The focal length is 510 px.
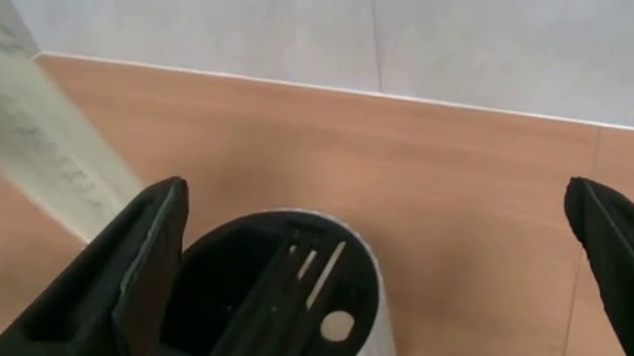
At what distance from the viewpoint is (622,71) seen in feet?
1.976

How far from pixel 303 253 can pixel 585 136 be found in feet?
1.647

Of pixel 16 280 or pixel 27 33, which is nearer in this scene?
pixel 16 280

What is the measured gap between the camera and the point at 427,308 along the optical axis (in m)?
0.507

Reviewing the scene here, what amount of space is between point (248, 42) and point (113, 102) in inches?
11.88

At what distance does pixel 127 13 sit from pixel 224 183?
407mm

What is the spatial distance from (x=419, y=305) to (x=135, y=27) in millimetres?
724

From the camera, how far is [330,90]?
826 mm

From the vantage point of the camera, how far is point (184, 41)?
35.49 inches

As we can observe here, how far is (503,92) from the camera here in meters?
0.692

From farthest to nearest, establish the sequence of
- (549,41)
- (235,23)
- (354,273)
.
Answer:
(235,23), (549,41), (354,273)

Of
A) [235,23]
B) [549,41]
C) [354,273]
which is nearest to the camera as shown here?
[354,273]

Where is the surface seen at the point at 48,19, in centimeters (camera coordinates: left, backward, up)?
(52.6, -103.1, 31.0)

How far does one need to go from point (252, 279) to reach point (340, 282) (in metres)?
0.059

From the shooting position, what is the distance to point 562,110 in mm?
668

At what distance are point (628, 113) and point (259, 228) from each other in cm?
53.2

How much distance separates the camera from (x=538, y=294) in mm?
495

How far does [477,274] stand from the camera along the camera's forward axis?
20.78 inches

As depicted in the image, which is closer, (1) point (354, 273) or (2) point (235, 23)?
(1) point (354, 273)

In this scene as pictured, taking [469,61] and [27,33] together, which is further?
[27,33]

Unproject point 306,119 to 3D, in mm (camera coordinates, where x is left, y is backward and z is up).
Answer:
(16, -813, 91)

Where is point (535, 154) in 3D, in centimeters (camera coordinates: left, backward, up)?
(-28.9, -65.6, 3.2)

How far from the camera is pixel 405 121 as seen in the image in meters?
0.762
